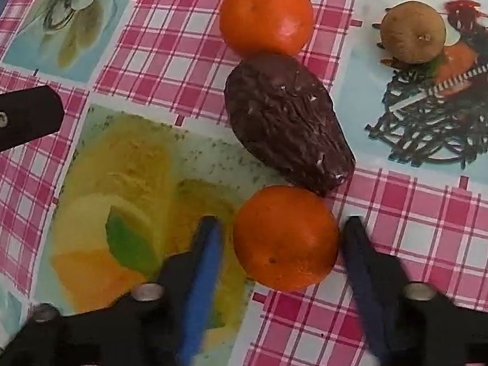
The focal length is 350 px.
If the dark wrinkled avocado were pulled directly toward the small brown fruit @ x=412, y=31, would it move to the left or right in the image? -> right
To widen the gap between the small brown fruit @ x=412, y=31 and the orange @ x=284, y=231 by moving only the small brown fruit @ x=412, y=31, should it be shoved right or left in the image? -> right
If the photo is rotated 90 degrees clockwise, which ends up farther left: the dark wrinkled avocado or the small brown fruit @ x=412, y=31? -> the dark wrinkled avocado
